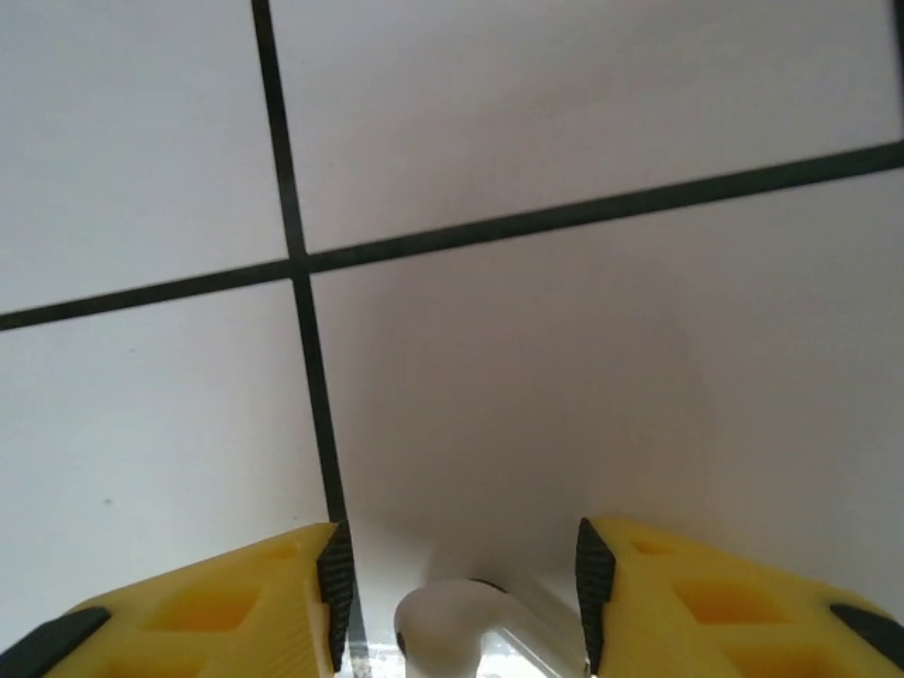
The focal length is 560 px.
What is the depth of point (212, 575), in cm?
7.1
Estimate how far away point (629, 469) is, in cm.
9.3
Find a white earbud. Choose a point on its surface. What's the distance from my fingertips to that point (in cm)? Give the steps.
Where the fingertips would meet: pixel (463, 550), depth ≈ 9.3 cm
White earbud: pixel (455, 622), depth ≈ 9.2 cm
Ahead = object depth − fingertip depth = 9.2 − 9.3 = -0.1 cm
Right of the fingertips ≈ -0.1 cm
Down from the fingertips ≈ 1.2 cm
Distance = √(ahead² + right² + down²) = √((-0.1)² + (-0.1)² + 1.2²) = 1.2 cm
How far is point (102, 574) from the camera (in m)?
0.124
